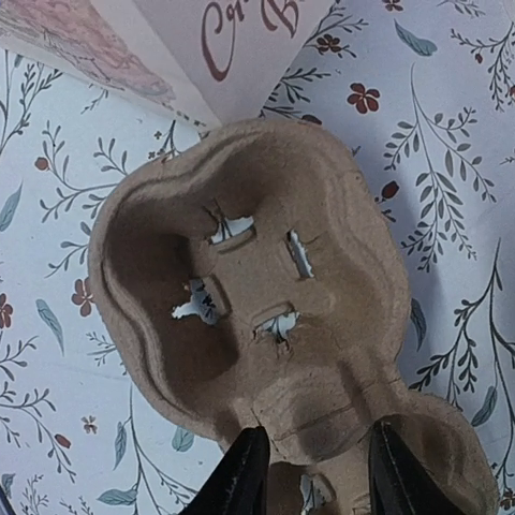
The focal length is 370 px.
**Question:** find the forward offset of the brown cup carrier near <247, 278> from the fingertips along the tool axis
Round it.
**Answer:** About 7 cm, forward only.

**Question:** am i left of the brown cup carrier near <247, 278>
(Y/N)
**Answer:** N

